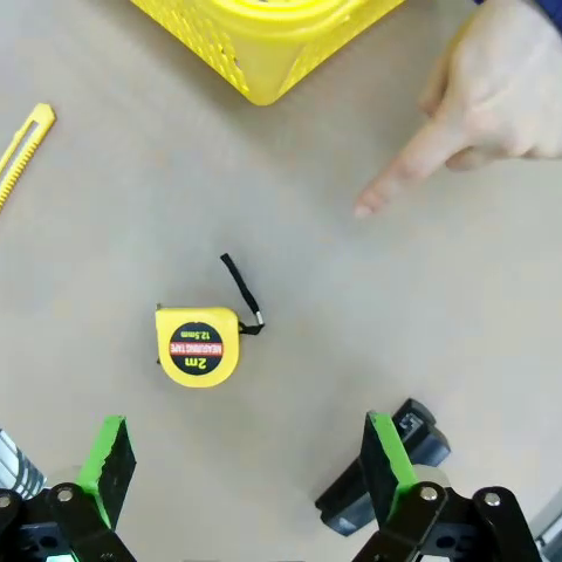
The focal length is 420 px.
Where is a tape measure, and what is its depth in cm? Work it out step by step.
Position in the image: (197, 338)
Endpoints: (162, 367), (252, 295)
Span in pixels = sqrt((252 - 162)^2 + (367 - 295)^2) = 115 px
Physical span: about 8.3 cm
Depth = focal length * physical span / span in pixels = 420 * 8.3 / 115 = 30.3 cm
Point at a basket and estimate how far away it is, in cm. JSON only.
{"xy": [238, 34], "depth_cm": 13.1}
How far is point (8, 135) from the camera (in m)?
0.313
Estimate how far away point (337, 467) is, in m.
0.324
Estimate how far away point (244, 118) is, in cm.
30.8
